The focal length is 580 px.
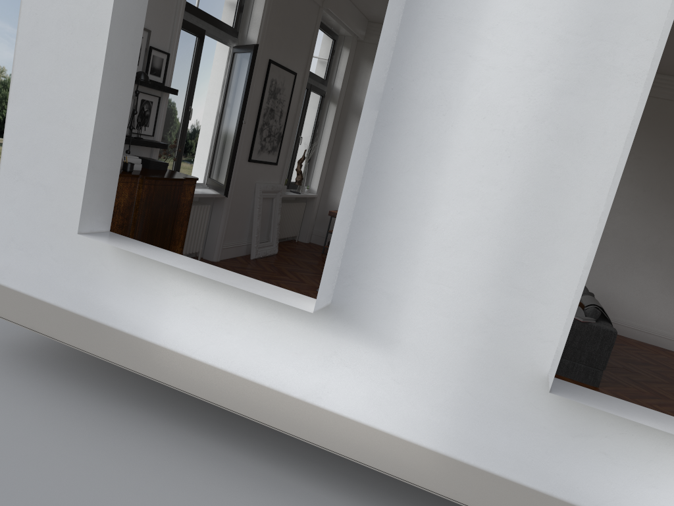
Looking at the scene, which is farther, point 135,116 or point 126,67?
point 135,116

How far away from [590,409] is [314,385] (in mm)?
1560

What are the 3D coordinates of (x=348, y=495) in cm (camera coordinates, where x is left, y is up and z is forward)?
(-8, -153, 387)

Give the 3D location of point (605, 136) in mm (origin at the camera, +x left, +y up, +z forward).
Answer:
(-1348, 648, 2932)

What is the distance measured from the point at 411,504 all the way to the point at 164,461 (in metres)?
1.67

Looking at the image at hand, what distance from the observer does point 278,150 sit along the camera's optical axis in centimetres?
843

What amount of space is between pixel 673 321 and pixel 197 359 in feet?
26.6

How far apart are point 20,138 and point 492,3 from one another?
326 cm

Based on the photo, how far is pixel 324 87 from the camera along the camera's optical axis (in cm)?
1010

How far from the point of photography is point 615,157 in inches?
115

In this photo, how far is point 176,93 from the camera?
220 inches

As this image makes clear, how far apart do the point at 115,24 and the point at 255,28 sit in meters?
3.85

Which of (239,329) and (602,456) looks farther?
(239,329)

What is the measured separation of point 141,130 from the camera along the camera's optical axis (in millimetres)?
5444

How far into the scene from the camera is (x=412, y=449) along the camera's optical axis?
344cm

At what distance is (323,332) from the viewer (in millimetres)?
3535

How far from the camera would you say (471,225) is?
3.19 metres

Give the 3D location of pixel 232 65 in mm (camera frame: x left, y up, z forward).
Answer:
(1259, 2414, 7043)

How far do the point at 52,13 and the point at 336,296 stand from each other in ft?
8.85

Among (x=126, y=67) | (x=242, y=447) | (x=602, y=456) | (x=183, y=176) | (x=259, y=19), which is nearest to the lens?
(x=602, y=456)

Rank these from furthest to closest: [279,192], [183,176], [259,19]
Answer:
[279,192]
[259,19]
[183,176]

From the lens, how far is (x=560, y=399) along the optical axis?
3.14 metres

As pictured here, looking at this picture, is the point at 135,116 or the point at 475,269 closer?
the point at 475,269
